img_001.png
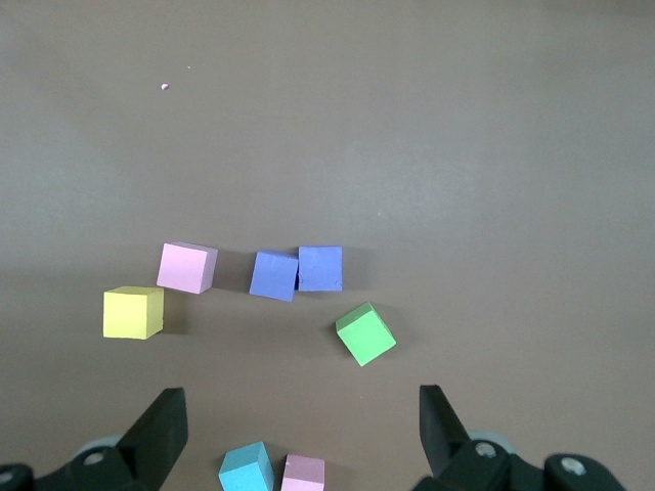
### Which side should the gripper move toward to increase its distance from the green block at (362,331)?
left

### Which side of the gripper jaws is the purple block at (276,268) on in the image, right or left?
left

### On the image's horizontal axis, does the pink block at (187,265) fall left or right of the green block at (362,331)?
left

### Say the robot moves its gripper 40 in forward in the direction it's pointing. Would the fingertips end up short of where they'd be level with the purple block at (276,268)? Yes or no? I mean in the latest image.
no

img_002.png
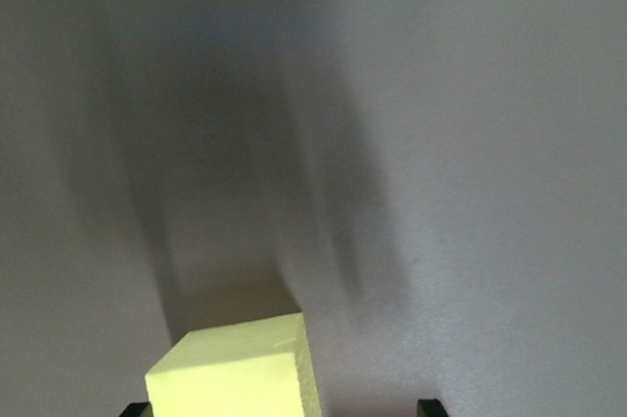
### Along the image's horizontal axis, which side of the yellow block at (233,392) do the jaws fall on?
right

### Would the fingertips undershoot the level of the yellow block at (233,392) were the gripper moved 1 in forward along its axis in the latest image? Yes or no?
no

